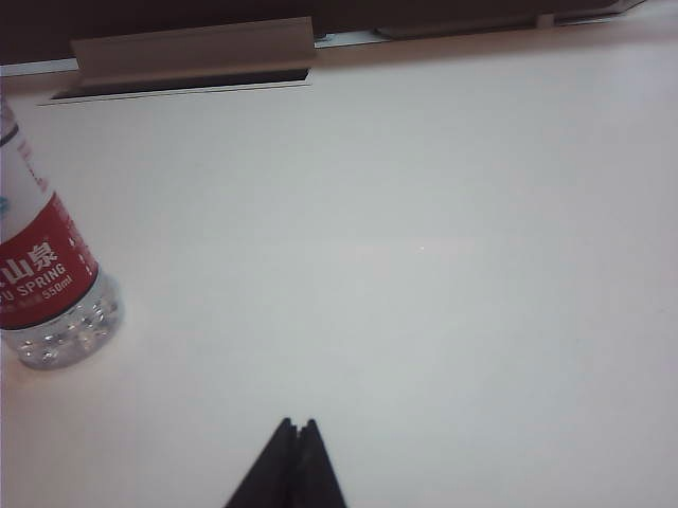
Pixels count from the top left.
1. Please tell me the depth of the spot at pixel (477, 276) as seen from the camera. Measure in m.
0.297 metres
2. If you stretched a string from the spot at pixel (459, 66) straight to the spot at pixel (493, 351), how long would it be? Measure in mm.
451 millimetres
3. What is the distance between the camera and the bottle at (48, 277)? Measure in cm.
24.9 centimetres
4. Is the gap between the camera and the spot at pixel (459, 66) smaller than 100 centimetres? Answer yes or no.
Yes
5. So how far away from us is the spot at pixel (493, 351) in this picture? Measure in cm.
25.1 centimetres
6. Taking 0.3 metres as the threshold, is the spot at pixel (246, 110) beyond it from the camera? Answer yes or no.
Yes
